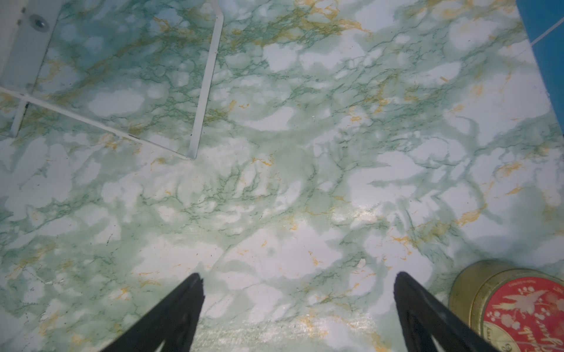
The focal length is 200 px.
1. Give an estimate of the distance between point (218, 80) and point (349, 265). Report lengths in inches.
10.9 inches
2. Is point (473, 202) further back in the scene than point (240, 70)?
No
3. How far back from the lens is point (349, 265), in inches?
8.7 inches
4. Along the viewing direction, how far away is point (218, 80), in inches?
10.8 inches
5. Looking at this photo, what's the depth of point (310, 42), in inches?
10.7 inches
6. what depth is point (444, 71) at
Report lengths in inches.
9.7 inches
7. Distance of point (265, 211) from the lens, in inches?
9.4 inches
